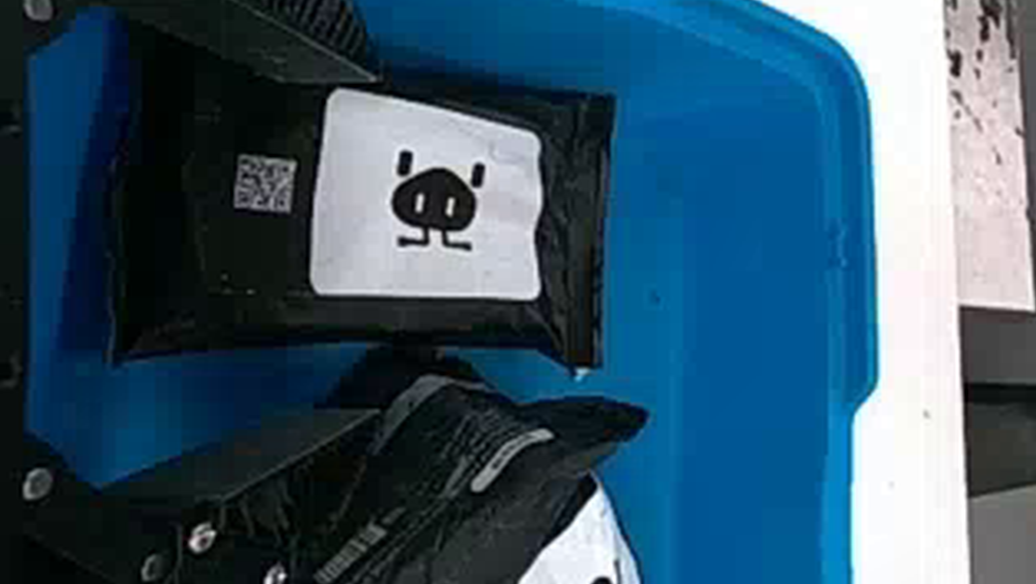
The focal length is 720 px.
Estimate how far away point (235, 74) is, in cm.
17.9
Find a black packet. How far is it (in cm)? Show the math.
Location: (354, 222)
Opposite edges: (113, 193), (600, 222)
Span in pixels = √((600 - 113)² + (222 - 193)²) = 488 px
True span ≈ 13.2 cm
Distance = focal length × true span / span in pixels = 720 × 13.2 / 488 = 19.5 cm
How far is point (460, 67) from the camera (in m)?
0.229
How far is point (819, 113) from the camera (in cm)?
24.3
